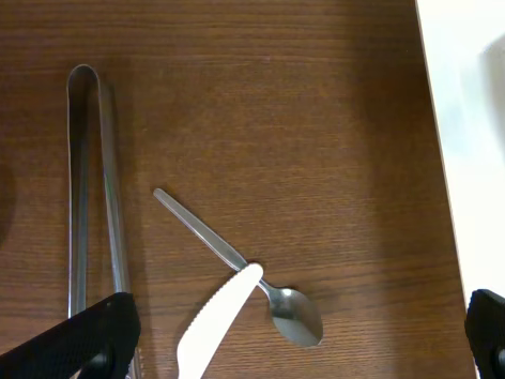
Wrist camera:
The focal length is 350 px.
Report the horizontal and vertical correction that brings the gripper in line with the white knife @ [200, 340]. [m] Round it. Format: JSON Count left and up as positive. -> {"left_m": 0.06, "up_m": -0.11}
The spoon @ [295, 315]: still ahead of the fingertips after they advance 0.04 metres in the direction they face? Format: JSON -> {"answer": true}
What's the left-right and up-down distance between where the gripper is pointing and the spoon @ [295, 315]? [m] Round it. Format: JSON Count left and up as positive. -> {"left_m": 0.00, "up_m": -0.09}
